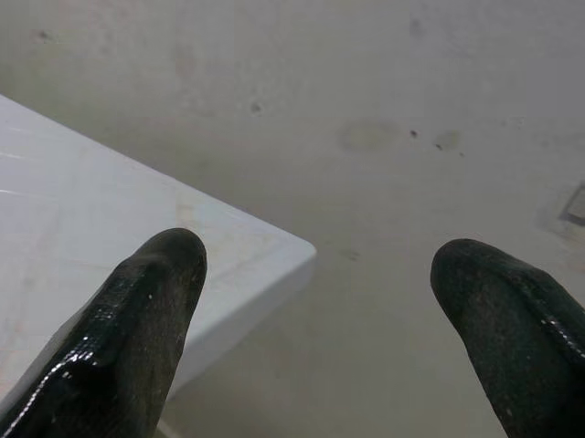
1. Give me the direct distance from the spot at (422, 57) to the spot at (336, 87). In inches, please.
4.4 inches.
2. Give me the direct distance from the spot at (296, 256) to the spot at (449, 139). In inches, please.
9.1 inches.
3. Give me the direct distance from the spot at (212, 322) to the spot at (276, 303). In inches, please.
4.2 inches.
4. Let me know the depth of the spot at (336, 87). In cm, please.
49.4 centimeters.
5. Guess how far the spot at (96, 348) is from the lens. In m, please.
0.057 meters.
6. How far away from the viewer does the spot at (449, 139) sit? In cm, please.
44.2 centimeters.
